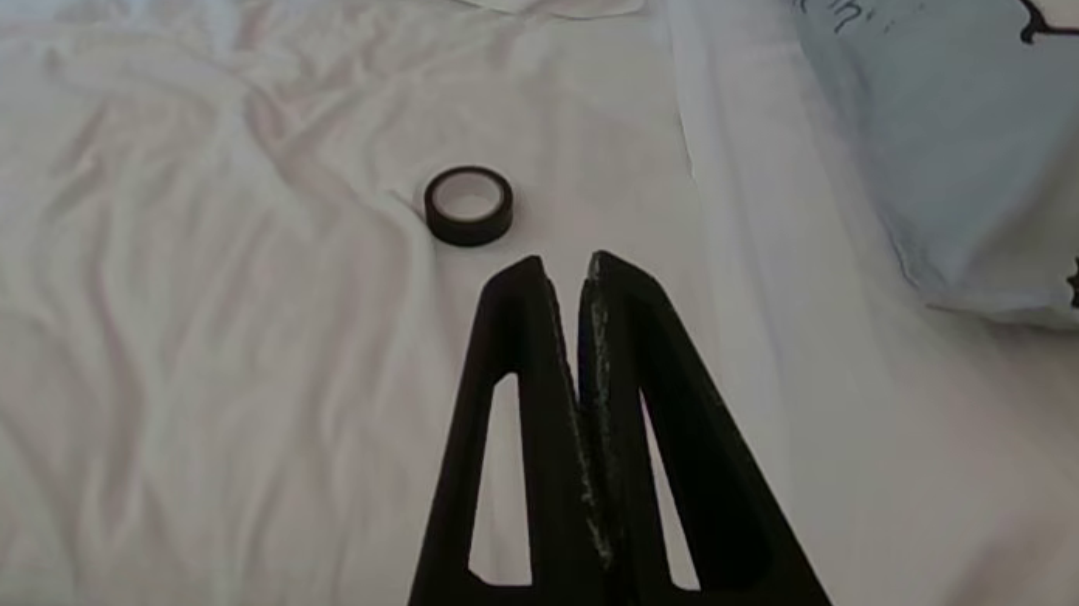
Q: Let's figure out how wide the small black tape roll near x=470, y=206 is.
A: 2.2 inches
